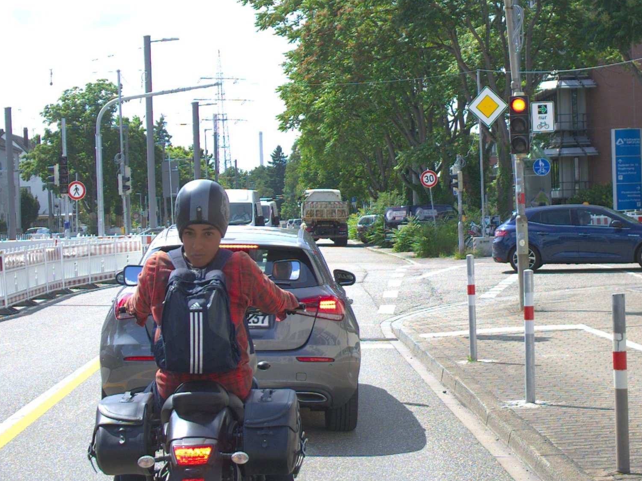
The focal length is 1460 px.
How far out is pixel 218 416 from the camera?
5.60 metres

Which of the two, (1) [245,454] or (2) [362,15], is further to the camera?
(2) [362,15]

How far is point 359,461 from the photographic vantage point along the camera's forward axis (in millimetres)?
9251

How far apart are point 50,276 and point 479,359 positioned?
624 inches

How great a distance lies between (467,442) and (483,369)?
366 cm

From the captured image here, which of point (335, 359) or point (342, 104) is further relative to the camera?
point (342, 104)

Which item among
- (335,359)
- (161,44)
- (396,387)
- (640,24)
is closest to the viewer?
(335,359)

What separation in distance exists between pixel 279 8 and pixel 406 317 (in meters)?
50.8

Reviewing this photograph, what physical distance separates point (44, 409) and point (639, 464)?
522 cm

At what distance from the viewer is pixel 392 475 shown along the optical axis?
8.58 m

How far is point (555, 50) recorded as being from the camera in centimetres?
6014

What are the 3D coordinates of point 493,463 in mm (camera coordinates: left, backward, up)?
(-1075, -9104, -1382)

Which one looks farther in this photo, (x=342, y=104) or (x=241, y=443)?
(x=342, y=104)

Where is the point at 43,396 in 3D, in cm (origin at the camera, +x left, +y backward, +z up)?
(236, -1244, -132)

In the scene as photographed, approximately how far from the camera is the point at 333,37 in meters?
54.7

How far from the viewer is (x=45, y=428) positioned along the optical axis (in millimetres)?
10518

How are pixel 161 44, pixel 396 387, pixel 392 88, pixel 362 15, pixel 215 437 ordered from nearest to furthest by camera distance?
pixel 215 437, pixel 396 387, pixel 362 15, pixel 161 44, pixel 392 88

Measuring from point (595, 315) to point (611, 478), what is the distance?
11801mm

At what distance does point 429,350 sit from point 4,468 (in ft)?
26.3

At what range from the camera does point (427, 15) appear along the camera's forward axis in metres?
50.6

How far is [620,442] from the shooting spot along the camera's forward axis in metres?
8.96

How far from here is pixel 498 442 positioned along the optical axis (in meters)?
9.79

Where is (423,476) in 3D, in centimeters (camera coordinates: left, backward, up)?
(-60, -862, -138)
